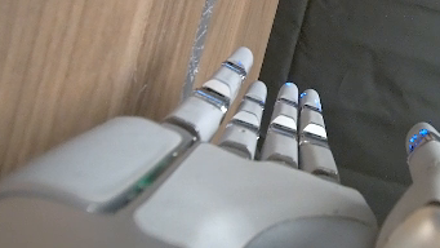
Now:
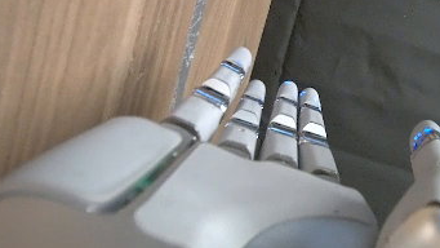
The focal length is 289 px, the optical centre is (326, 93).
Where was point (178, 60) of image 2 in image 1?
[183, 73]
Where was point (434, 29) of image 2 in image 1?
[437, 42]
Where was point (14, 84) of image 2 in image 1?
[11, 86]
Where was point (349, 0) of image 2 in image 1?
[351, 17]
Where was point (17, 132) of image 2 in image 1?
[12, 139]
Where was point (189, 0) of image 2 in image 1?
[194, 12]
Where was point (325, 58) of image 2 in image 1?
[329, 75]
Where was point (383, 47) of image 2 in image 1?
[387, 61]
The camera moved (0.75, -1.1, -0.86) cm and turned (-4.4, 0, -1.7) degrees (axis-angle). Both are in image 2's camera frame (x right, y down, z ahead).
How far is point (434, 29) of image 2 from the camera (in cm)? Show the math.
In image 1: (437, 42)
Lens distortion: small, but non-square pixels can throw off triangulation
Depth ≈ 50.6 cm
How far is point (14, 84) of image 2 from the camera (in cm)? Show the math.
In image 1: (11, 86)
Lens distortion: small
Corrected for the turn = (11, 86) rotated by (4.4, 0, 1.7) degrees = (10, 54)
Disparity in y = 54 − 84 = -30 px
Pixels from centre = 54 − 93 = -39 px
Depth = (focal length × move down − pixels from centre × move ahead) ÷ disparity = (289 × (-1.1) − (-39) × (-0.86)) ÷ (-30) = (-317.9 − 33.54) ÷ (-30) = -351.44 ÷ (-30) = 11.7 cm
